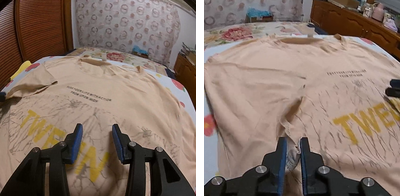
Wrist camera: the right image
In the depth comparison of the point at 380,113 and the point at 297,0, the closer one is the point at 380,113.
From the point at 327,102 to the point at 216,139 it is 15 centimetres.
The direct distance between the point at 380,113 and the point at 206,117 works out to 26 centimetres.
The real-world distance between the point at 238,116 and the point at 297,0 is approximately 215 centimetres.
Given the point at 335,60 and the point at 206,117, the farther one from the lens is the point at 335,60.
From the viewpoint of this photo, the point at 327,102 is 21 centimetres away.
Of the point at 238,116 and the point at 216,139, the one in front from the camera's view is the point at 216,139.
